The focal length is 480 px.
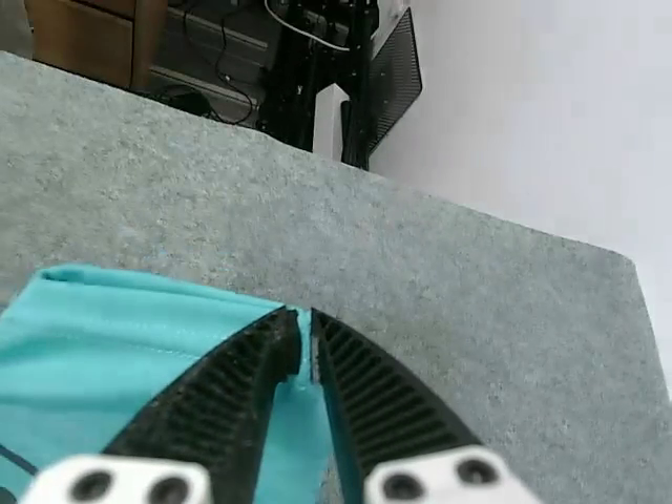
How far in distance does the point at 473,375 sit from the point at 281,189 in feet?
0.627

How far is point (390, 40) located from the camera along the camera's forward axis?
3.532ft

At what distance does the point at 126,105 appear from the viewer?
1.116 feet

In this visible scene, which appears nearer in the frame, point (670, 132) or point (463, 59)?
point (670, 132)

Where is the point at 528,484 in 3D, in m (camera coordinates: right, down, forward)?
(0.133, 0.159, 0.319)

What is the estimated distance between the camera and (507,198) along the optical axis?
2.037 ft

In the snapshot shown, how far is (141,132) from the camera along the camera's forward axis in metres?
0.334

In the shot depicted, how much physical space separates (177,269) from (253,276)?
0.048 meters

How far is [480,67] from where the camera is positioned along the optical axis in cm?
73.9

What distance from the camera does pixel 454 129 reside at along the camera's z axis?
0.778m

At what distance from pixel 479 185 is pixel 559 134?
13.9 cm

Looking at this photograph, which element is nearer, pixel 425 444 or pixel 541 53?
pixel 425 444

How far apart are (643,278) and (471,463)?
437mm

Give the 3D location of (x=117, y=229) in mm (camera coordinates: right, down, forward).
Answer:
(-133, -10, 300)

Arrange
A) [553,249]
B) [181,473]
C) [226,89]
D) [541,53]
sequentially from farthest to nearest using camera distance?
[226,89] > [541,53] > [553,249] > [181,473]

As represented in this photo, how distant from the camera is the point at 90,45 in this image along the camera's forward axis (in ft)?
3.079

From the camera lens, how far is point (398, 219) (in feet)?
1.224
